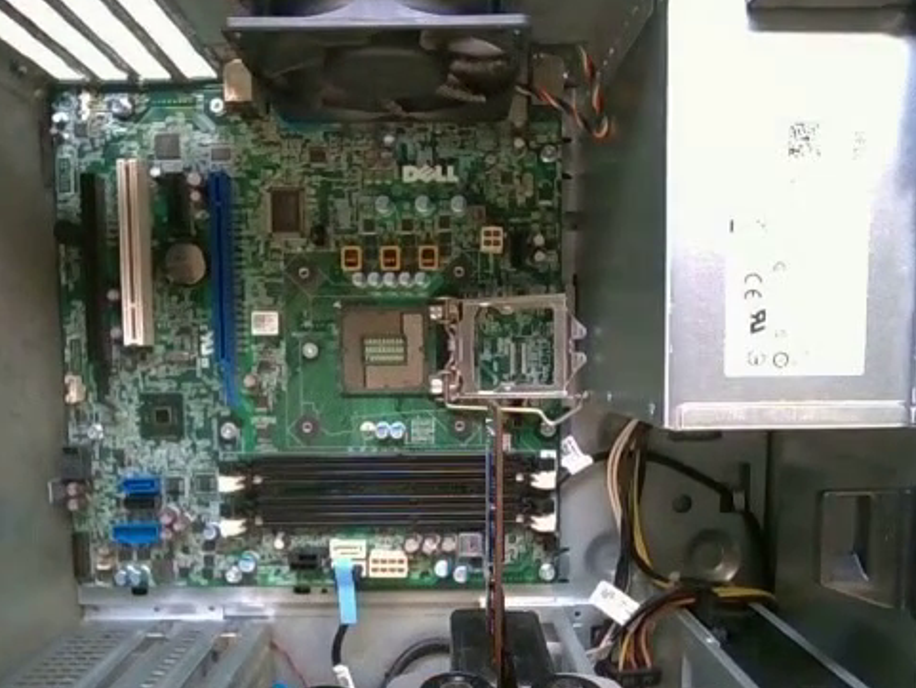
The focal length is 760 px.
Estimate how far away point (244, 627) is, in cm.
38.0
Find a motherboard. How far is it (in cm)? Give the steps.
Location: (307, 307)
Edge pixels: (65, 339), (568, 339)
Size in the image = 568 - 65 = 503 px
Real size: about 24.4 cm
Depth = focal length * real size / size in the image = 760 * 24.4 / 503 = 36.9 cm
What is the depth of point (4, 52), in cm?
31.9
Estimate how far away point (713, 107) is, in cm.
21.9
